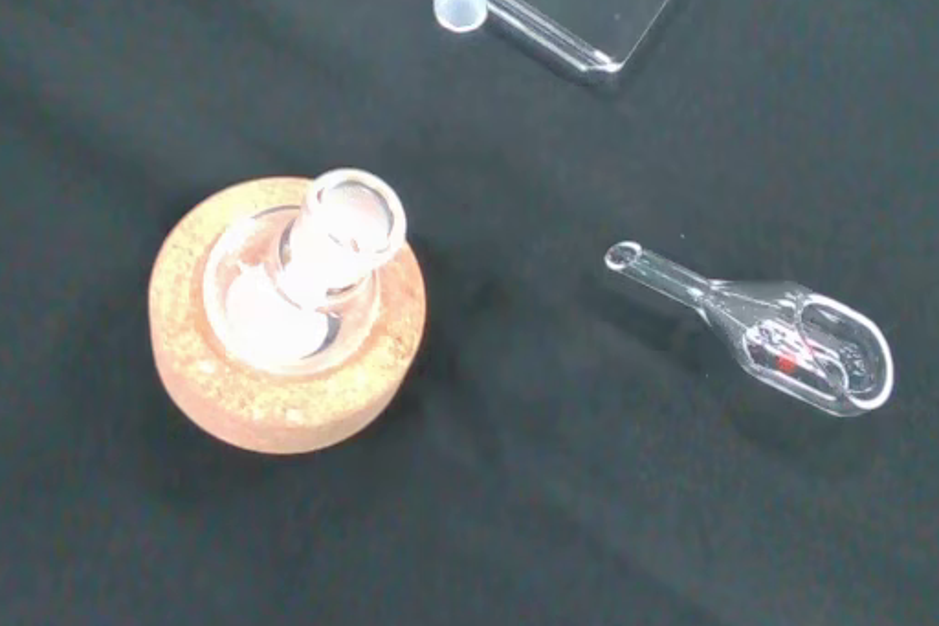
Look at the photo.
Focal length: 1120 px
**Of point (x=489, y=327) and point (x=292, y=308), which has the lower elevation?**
point (x=489, y=327)

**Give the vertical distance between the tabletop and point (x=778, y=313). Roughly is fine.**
approx. 18 mm

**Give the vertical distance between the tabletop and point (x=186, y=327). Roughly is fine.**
approx. 26 mm

